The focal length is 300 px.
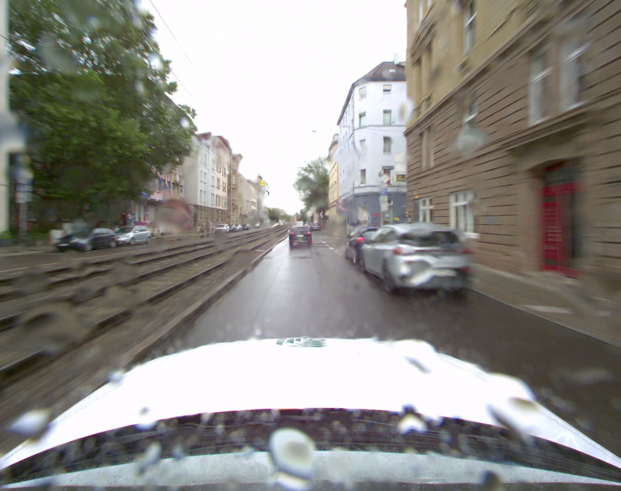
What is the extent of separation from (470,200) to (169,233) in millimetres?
40460

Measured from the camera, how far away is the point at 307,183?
7279 cm

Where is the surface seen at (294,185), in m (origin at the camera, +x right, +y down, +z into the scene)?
(-4.36, -14.94, 74.92)

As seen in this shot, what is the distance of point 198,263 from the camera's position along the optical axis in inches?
481

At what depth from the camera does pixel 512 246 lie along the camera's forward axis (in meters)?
9.12

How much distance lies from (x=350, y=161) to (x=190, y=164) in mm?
26420

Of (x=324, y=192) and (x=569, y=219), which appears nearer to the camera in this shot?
(x=569, y=219)

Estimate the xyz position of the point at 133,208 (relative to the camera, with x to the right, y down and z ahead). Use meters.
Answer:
(-19.94, -4.09, 32.83)

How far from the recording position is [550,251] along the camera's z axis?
8156mm

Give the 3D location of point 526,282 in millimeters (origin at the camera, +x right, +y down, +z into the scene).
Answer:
(5268, 874, 7807)

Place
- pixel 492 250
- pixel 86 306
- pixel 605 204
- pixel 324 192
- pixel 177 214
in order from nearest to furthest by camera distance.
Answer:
pixel 86 306 < pixel 605 204 < pixel 492 250 < pixel 177 214 < pixel 324 192

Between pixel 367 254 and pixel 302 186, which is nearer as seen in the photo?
pixel 367 254

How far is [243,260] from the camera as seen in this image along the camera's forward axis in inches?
512

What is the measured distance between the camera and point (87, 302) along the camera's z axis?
594cm

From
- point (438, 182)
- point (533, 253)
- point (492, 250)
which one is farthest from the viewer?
point (438, 182)

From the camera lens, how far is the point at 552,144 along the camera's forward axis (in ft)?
24.1

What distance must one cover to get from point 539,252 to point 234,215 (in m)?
70.0

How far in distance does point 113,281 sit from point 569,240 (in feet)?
38.0

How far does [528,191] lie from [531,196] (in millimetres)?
159

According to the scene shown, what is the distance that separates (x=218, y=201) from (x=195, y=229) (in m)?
12.6

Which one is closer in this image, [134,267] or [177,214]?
[134,267]

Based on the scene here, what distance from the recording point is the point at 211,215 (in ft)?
182

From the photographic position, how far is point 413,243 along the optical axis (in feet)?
21.5
